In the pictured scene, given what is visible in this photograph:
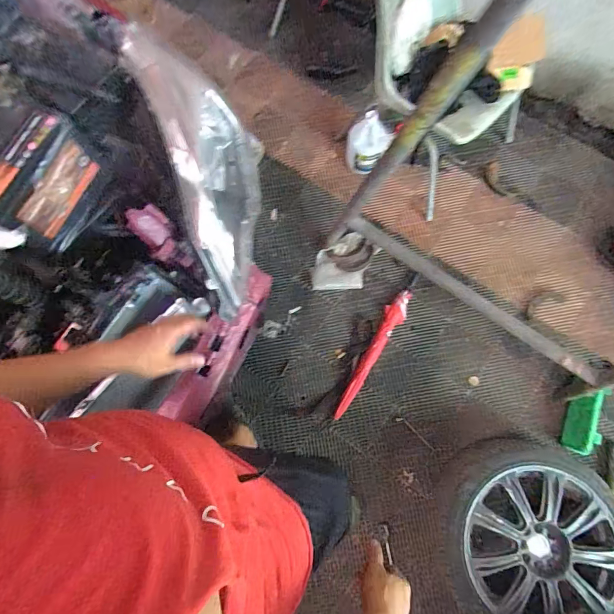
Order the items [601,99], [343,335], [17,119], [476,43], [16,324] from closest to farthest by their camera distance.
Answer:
[476,43] → [17,119] → [16,324] → [343,335] → [601,99]

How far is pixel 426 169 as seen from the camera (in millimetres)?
1635

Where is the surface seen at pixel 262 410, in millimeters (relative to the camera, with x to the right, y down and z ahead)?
(-168, 390, 1450)

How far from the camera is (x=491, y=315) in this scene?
1236 millimetres

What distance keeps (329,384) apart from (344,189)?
2.738ft

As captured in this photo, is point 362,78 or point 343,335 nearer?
point 343,335

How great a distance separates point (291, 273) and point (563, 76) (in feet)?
4.86

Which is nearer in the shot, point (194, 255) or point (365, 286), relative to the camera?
point (194, 255)

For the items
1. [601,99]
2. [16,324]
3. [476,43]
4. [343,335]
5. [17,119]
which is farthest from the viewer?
[601,99]

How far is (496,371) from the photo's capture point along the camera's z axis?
58.96 inches

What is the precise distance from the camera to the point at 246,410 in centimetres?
144.3

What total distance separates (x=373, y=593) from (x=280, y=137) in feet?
5.59

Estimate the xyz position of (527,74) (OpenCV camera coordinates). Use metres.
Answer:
(0.749, -0.792, 1.306)

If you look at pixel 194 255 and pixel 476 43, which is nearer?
pixel 476 43

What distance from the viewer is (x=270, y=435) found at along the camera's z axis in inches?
57.16

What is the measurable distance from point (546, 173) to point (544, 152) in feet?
0.35

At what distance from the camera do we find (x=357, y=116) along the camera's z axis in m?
1.69

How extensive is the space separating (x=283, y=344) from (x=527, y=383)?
957 millimetres

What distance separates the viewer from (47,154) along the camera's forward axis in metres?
0.79

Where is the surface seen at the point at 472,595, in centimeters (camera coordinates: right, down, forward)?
(50.2, 87.3, 116.0)

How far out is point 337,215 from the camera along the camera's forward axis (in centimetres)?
161.8

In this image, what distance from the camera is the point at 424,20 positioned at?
1.38 meters

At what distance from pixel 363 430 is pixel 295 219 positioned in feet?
2.97
